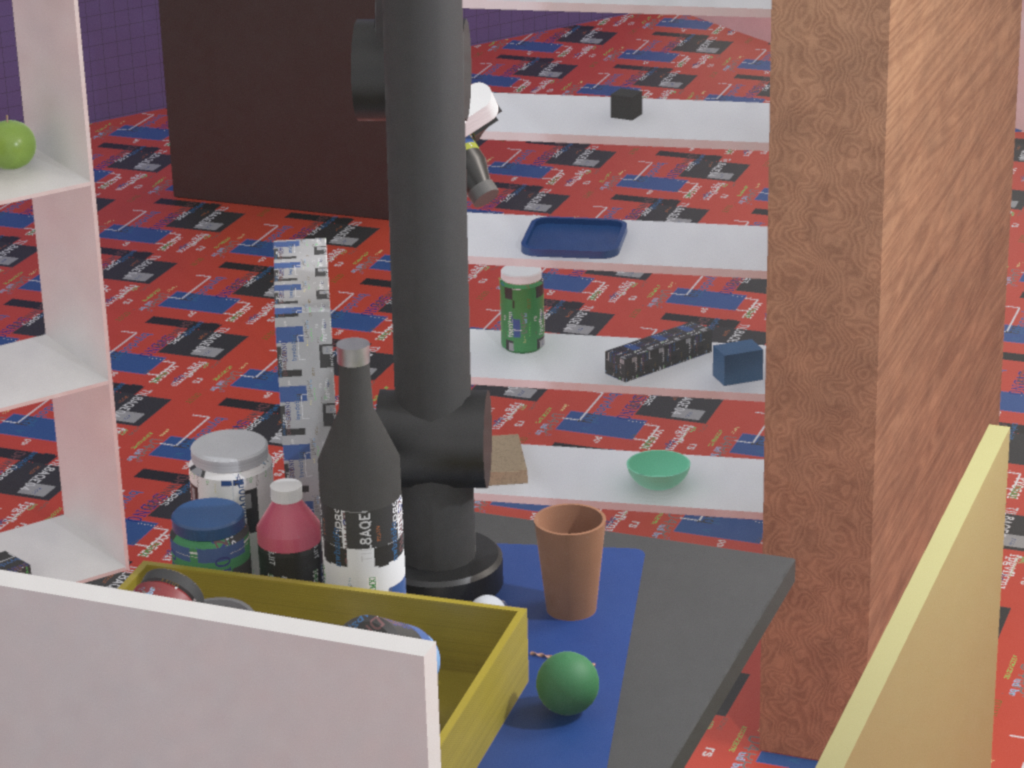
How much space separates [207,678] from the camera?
5.616ft

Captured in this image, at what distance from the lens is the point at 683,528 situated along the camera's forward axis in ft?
13.343

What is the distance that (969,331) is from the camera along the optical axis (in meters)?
3.757

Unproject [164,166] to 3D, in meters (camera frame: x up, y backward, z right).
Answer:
(0.479, -5.761, -0.765)

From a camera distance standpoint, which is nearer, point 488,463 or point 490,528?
point 488,463

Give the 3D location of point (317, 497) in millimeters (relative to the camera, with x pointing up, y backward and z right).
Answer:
(-110, -2545, -189)

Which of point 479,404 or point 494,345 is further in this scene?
point 494,345

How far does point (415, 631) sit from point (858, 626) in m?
1.148

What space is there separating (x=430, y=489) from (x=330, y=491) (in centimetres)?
13.4

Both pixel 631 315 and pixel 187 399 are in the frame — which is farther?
pixel 631 315

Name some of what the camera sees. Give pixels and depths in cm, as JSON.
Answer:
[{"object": "ball", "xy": [567, 683], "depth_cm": 231.6}, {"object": "bottle", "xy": [360, 485], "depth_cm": 238.8}]

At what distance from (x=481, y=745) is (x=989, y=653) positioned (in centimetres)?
56.3

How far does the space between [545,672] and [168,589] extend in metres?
0.341

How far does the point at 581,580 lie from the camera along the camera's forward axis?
8.170ft

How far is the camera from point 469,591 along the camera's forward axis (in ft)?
8.283

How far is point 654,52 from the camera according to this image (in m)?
6.493

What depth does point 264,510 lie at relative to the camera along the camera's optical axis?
257.2cm

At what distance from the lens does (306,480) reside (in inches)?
99.86
